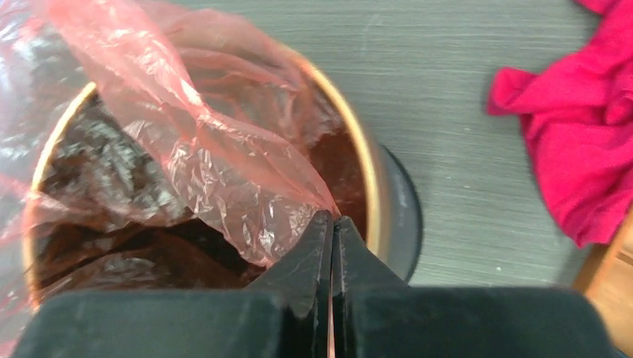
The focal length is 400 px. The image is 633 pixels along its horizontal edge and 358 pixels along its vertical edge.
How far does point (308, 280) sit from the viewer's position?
8.5 centimetres

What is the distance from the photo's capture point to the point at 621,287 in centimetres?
37.1

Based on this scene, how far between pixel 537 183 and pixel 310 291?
1.325ft

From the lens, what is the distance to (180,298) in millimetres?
35

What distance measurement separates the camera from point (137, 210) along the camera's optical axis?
270 millimetres

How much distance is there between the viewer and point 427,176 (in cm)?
44.5

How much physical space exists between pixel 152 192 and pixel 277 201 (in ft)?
0.449

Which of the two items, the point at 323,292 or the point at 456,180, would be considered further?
the point at 456,180

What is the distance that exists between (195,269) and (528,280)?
32.6 centimetres

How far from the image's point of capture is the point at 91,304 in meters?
0.035

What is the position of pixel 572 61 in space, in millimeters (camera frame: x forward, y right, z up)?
(389, 260, 119)

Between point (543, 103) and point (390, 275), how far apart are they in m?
0.371

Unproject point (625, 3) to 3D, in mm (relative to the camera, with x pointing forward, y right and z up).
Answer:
(355, 289, 165)

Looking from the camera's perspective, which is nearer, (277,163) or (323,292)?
(323,292)

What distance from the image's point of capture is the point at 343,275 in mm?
89

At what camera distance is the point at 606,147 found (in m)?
0.355

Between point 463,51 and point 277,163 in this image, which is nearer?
point 277,163
